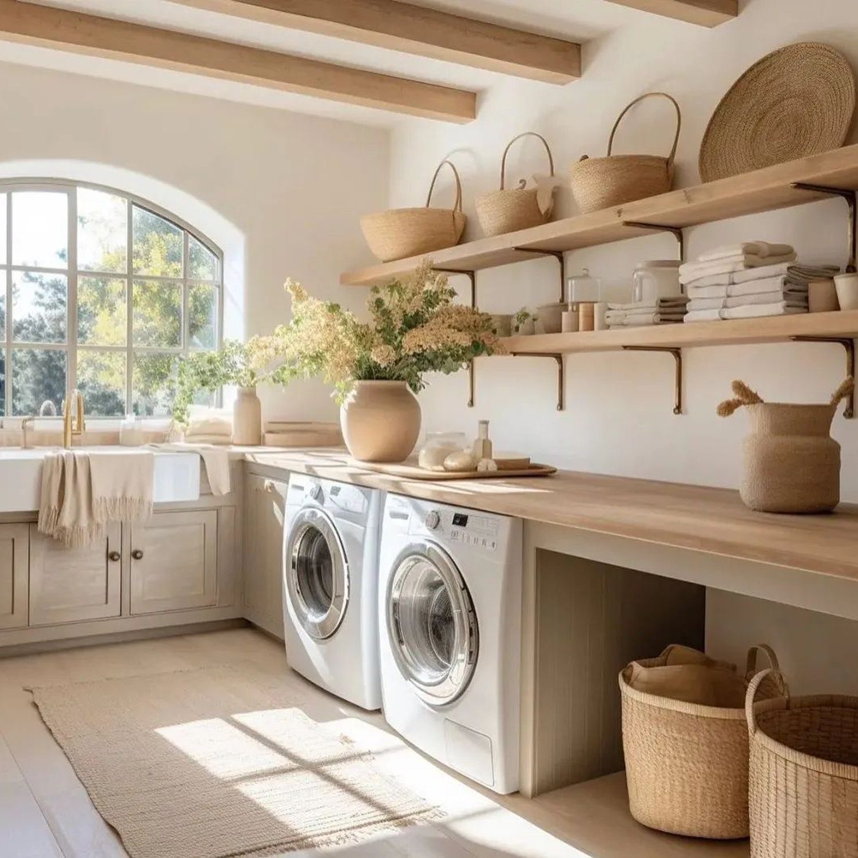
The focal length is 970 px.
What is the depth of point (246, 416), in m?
4.637
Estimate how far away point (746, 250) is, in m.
2.682
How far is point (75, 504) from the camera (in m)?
3.842
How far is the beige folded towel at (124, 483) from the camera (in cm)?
395.3
